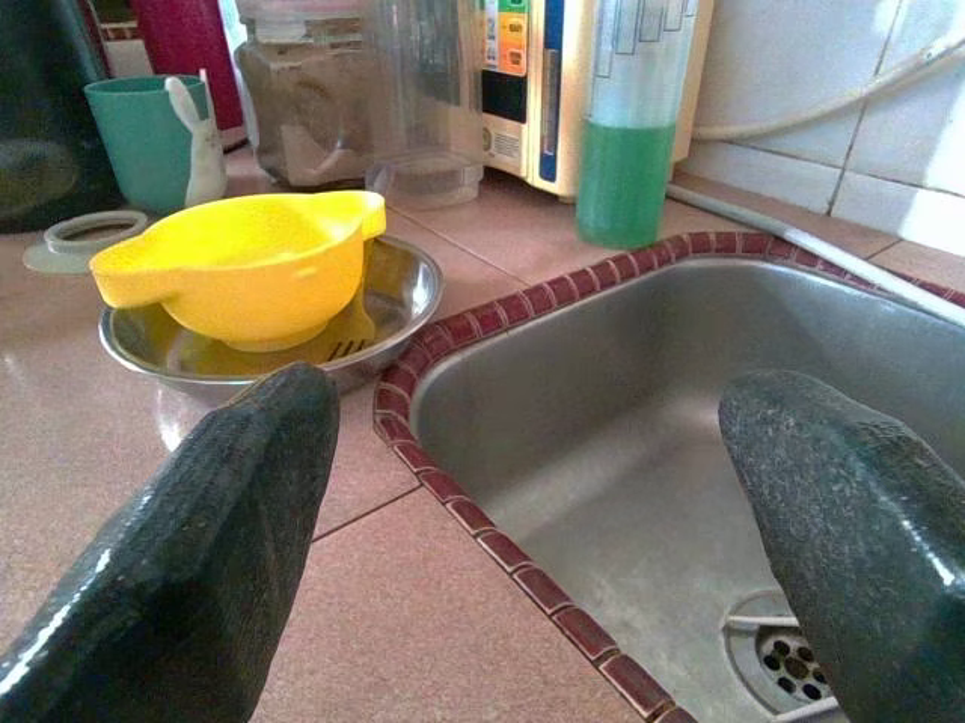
I need the width of the bowl located at (252, 271). Tell me briefly. In reality, the bowl located at (252, 271) is 11.5 cm wide.
Find the distance between the bowl located at (252, 271) and the camera. Tell me briefly. In camera coordinates, the bowl located at (252, 271) has a depth of 26.4 cm.
